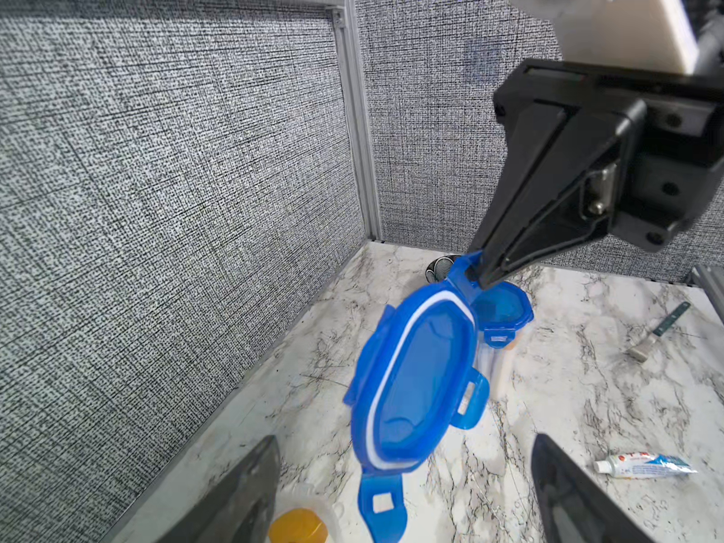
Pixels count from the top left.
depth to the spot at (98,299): 37.4 cm
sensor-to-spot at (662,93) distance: 10.2 cm
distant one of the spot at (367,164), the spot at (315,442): the spot at (367,164)
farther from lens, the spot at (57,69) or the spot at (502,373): the spot at (502,373)
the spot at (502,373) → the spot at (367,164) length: 52.9 cm
